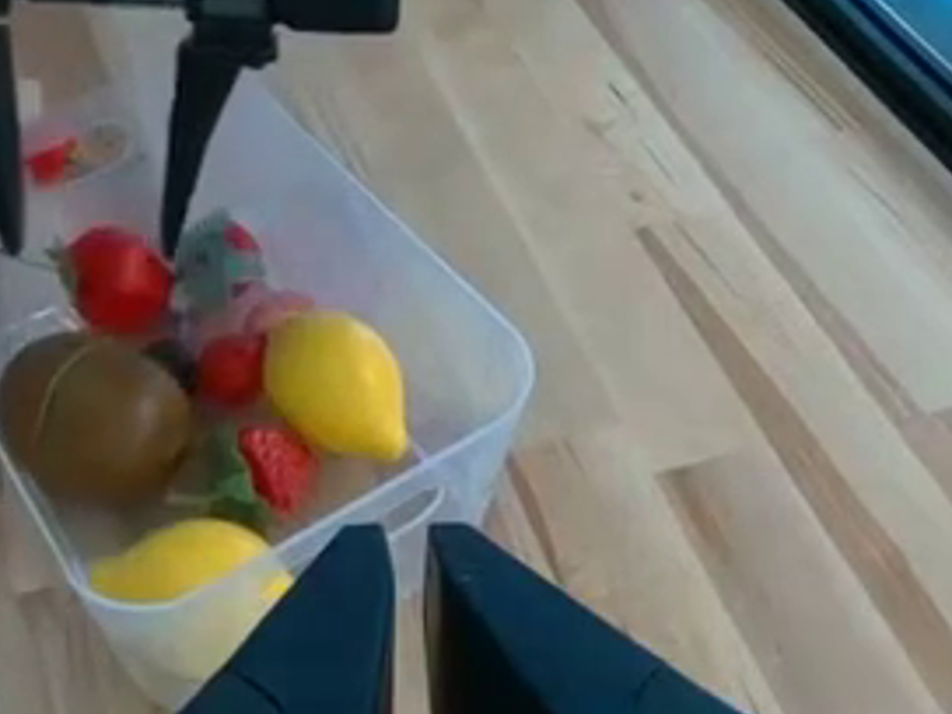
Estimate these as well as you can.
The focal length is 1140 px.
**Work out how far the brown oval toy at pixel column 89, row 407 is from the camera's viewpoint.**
~0.354 metres

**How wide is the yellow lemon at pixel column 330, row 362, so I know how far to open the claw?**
~0.039 metres

